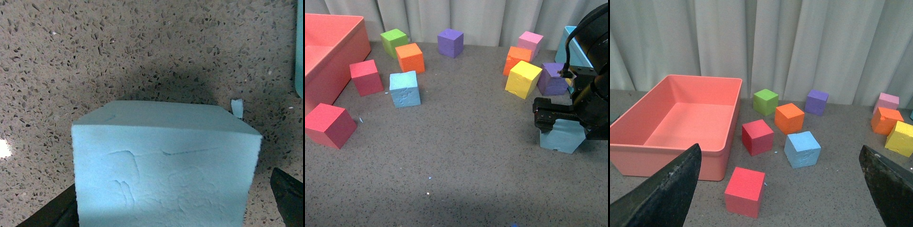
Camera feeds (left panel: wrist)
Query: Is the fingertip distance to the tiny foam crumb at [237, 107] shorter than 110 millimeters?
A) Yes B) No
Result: A
